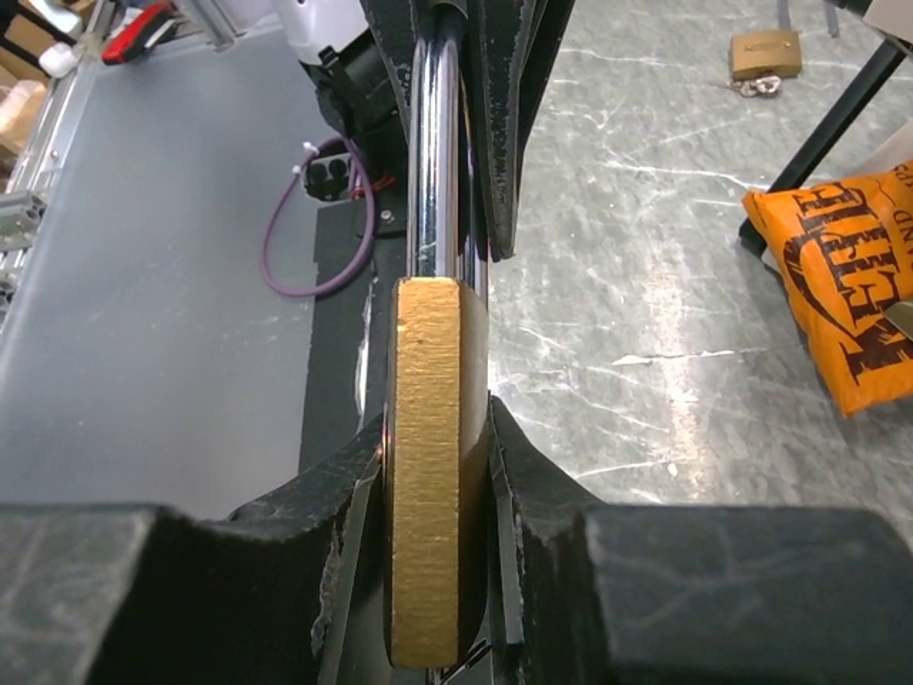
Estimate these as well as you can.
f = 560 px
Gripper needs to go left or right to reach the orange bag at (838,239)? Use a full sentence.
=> In this image, the orange bag at (838,239) sits on the gripper's right.
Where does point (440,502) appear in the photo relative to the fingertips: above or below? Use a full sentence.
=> In the photo, point (440,502) is below the fingertips.
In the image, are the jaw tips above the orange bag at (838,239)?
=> No.
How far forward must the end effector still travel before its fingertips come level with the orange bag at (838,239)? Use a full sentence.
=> Measured along the approach axis, the fingertips are short of the orange bag at (838,239) by 20.6 cm.
